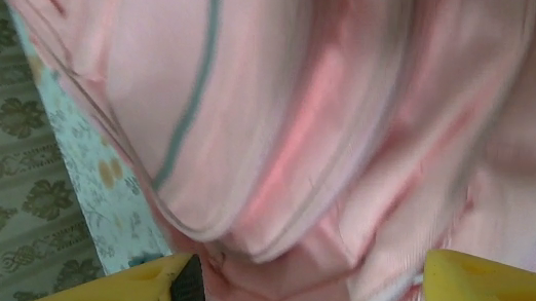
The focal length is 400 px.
[INFO] jaws-to-bag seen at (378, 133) translation: Right by 3cm, up by 0cm, forward by 6cm.
